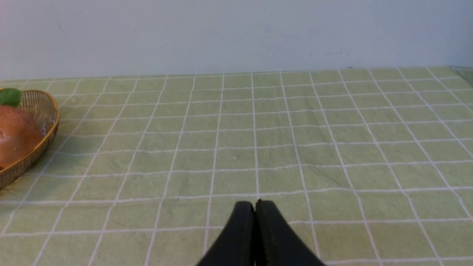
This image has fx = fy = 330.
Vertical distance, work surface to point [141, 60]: 28 mm.
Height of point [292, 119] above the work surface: 0 mm.
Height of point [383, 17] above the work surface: 82 mm.
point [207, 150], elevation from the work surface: 0 mm.
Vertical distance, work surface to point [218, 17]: 92 mm.
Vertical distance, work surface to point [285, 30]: 69 mm.
